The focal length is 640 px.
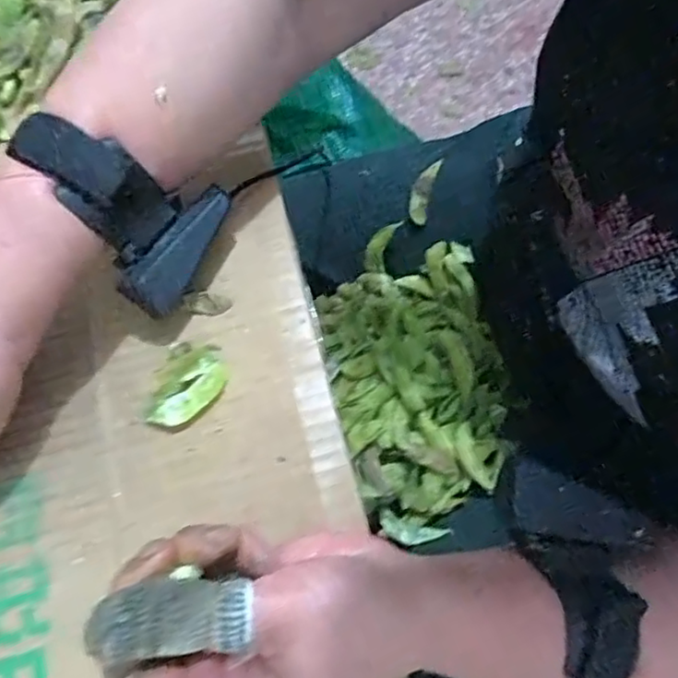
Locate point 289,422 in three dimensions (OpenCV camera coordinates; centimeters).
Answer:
(-2.5, 4.2, 32.3)

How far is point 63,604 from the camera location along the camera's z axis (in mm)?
301

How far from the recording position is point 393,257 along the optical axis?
577 mm

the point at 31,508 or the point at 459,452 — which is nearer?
the point at 31,508

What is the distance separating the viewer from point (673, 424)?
0.353 m

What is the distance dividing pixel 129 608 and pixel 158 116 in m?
0.198

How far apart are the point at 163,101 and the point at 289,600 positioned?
0.690ft

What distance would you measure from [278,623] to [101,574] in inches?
4.82

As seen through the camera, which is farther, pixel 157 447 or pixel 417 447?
pixel 417 447

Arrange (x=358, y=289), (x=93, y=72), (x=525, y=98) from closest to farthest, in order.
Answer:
(x=93, y=72), (x=358, y=289), (x=525, y=98)

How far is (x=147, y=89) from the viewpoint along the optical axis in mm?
273

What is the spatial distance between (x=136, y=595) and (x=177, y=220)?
0.575 feet

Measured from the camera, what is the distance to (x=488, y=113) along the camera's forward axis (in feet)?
4.020

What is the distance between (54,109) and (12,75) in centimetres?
14.9

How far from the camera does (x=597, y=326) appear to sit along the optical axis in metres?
0.326

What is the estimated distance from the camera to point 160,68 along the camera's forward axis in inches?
10.67

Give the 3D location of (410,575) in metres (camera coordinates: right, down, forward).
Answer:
(0.029, 0.095, 0.260)

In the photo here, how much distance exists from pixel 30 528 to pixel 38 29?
0.952ft

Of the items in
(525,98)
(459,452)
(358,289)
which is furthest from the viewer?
(525,98)

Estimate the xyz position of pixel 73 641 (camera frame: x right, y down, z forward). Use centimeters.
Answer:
(-12.1, 13.8, 29.6)

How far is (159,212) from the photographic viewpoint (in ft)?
1.016

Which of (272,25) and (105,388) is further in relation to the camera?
(105,388)

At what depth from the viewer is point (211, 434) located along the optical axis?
323mm
